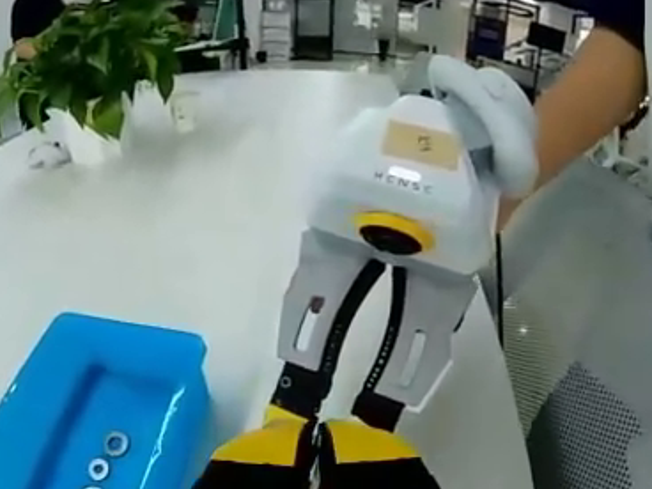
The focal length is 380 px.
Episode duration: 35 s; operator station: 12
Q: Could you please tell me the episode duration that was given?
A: 35 s
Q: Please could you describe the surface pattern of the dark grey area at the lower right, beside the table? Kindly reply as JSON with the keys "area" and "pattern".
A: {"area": "dark grey area at the lower right", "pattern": "small repeated dots"}
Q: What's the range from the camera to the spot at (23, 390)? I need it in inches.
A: 6.6 inches
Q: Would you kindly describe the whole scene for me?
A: A person's arm reaches over a white table, holding a white and grey gripper device with yellow and black fingertips. A blue tray with small metal rings sits on the table, and a leafy green plant in a white pot stands farther back. Behind the table is a bright indoor room that looks like an office or workshop.
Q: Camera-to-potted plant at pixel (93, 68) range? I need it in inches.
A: 17.8 inches
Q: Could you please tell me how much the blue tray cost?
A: I can't tell the blue tray's price from a photo.
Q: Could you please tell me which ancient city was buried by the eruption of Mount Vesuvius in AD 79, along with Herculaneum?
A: Pompeii
